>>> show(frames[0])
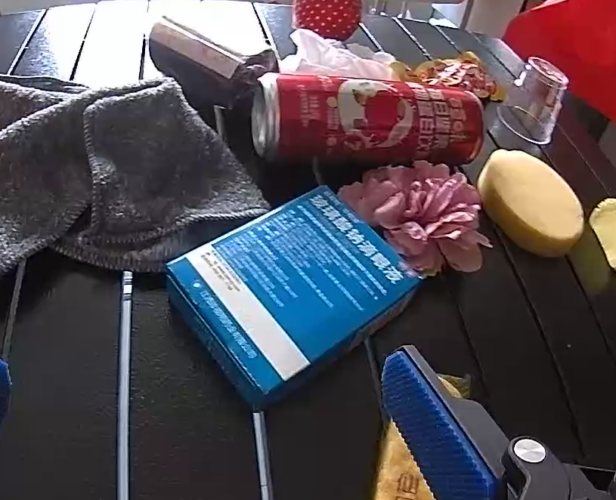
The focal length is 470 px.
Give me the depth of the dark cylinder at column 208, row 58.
0.295 meters
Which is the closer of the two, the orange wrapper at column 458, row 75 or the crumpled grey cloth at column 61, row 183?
The crumpled grey cloth
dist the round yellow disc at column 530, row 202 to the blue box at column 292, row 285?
0.201 meters
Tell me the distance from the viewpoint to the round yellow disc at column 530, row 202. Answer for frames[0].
0.309 meters
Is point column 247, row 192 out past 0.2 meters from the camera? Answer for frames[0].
Yes
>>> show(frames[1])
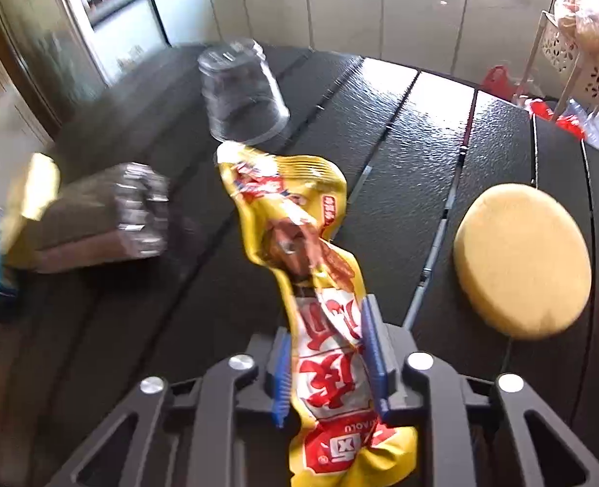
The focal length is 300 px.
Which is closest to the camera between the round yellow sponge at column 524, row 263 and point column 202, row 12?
The round yellow sponge at column 524, row 263
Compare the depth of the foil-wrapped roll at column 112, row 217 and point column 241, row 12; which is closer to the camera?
The foil-wrapped roll at column 112, row 217
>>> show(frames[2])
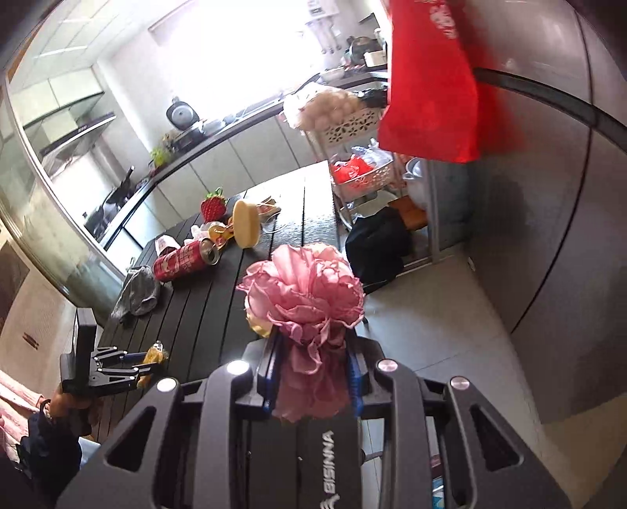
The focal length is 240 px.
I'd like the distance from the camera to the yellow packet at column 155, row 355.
0.318 meters
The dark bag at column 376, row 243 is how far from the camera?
1.003 meters
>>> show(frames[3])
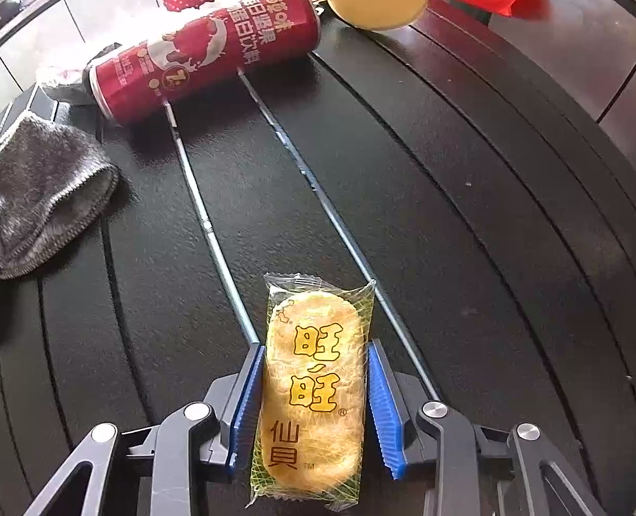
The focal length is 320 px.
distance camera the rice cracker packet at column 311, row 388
0.111 meters
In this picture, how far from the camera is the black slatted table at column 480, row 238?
0.155 meters
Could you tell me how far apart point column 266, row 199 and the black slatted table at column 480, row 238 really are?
0.116 meters
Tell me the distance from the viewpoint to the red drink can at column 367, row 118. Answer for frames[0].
0.278 meters
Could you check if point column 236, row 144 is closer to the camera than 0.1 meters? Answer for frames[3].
No
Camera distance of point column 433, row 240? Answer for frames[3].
0.155 meters
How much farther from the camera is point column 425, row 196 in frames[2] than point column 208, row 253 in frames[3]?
0.711 meters
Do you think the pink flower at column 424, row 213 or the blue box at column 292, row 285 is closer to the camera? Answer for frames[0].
The blue box
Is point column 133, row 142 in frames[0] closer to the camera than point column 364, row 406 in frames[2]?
No
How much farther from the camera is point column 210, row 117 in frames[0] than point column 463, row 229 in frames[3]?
0.168 meters
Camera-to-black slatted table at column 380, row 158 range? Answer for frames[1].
0.191 meters
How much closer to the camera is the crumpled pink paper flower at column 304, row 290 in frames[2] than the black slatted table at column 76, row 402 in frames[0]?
0.070 meters
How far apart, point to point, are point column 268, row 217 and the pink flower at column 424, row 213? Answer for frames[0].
0.090 meters
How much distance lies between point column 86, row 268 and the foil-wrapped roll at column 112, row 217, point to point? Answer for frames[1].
0.079 meters
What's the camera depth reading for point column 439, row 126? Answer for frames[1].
0.200 meters
